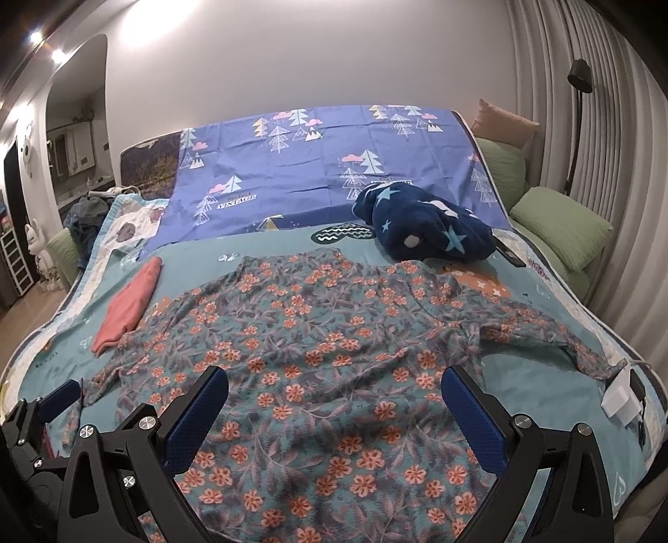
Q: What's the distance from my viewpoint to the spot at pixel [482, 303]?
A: 12.7 inches.
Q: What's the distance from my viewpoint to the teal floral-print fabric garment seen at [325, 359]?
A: 10.8 inches.
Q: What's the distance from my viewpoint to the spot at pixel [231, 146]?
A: 42.1 inches.
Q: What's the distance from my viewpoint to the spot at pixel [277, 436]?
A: 7.5 inches.
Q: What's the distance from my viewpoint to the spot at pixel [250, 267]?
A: 18.4 inches.
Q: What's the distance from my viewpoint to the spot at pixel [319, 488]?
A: 6.2 inches.
